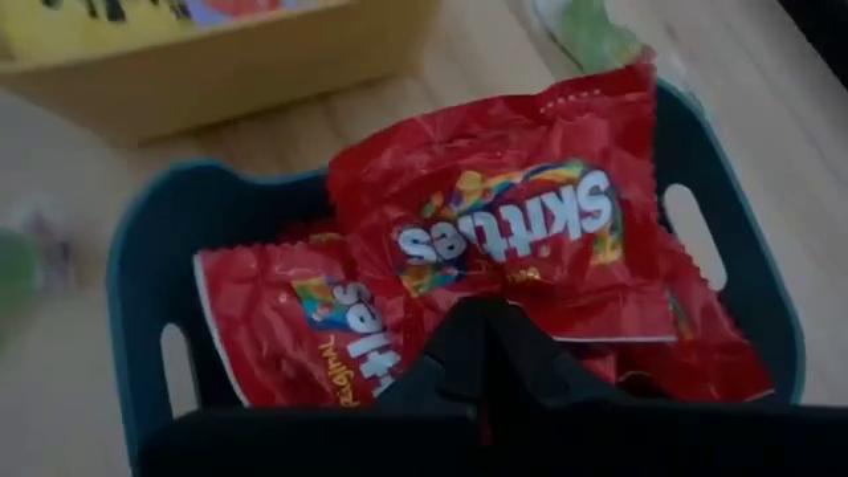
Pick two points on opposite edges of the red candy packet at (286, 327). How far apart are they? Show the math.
Real size ≈ 3.8 cm
Edge pixels: (213, 337), (379, 316)
Apparent size = √((379 - 213)² + (337 - 316)²) = 167 px
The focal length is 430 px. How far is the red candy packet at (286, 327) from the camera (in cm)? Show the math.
Depth = focal length × real size / apparent size = 430 × 3.8 / 167 = 9.8 cm
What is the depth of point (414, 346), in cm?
10.0
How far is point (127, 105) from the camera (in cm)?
12.7
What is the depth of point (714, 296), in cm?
11.7
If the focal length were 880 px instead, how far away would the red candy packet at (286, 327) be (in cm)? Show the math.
Depth = focal length × real size / apparent size = 880 × 3.8 / 167 = 20.0 cm
